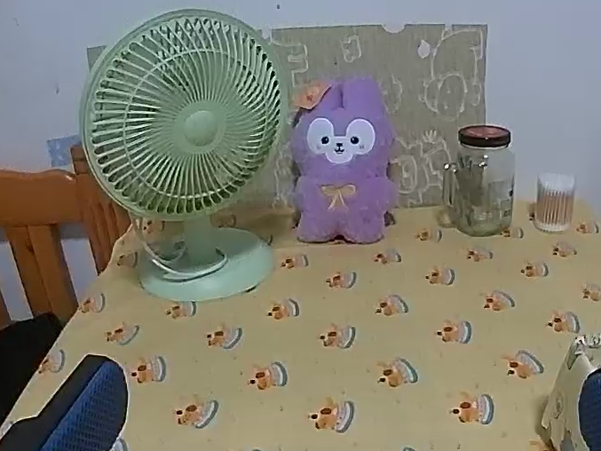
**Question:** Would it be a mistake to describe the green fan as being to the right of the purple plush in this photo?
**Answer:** yes

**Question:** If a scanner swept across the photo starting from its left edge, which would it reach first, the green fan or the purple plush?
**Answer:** the green fan

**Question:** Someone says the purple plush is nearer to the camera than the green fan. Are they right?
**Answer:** no

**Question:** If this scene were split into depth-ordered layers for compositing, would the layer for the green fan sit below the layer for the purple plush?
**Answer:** no

